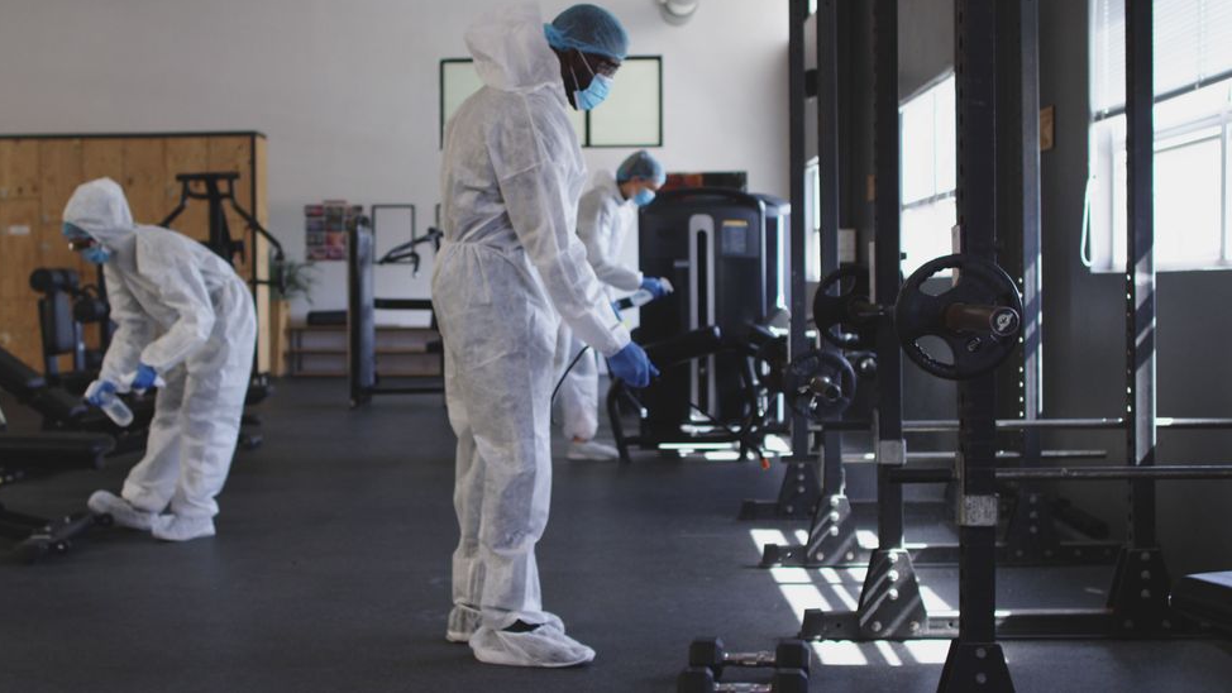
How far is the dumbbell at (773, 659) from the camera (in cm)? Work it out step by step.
Opposite edges: (688, 655), (810, 655)
True size ≈ 26.1 cm
Size in pixels = 810 − 688 = 122 px
Focal length ≈ 1200 px
Depth = focal length × true size / size in pixels = 1200 × 26.1 / 122 = 256.7 cm
